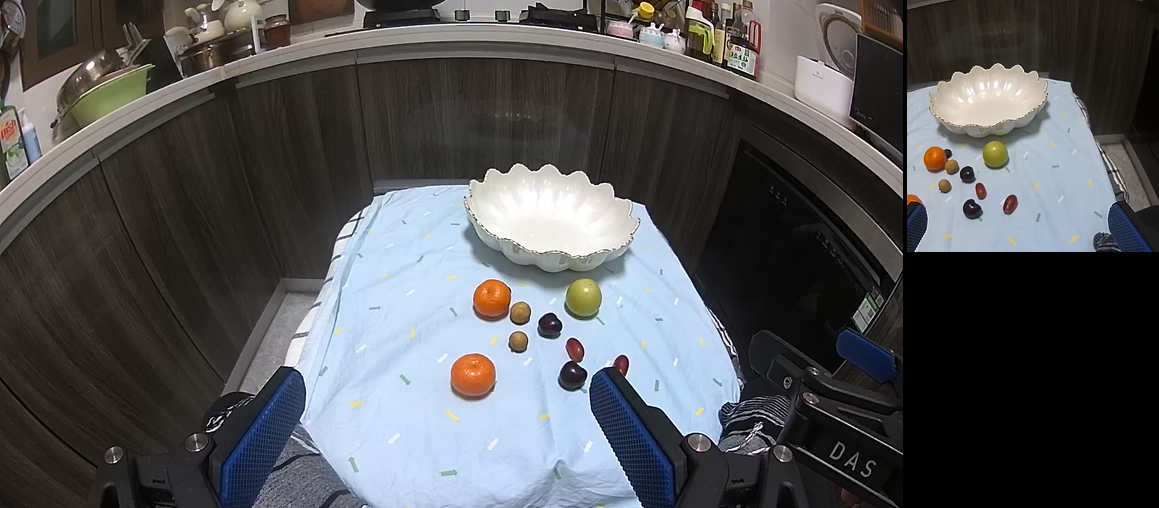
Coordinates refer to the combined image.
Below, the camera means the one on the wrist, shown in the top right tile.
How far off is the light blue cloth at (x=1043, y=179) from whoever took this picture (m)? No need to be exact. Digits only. 0.39
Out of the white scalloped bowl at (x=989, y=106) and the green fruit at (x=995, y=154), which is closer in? green fruit
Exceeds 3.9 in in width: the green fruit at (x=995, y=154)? no
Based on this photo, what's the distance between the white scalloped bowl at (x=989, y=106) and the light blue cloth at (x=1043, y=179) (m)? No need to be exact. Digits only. 0.27
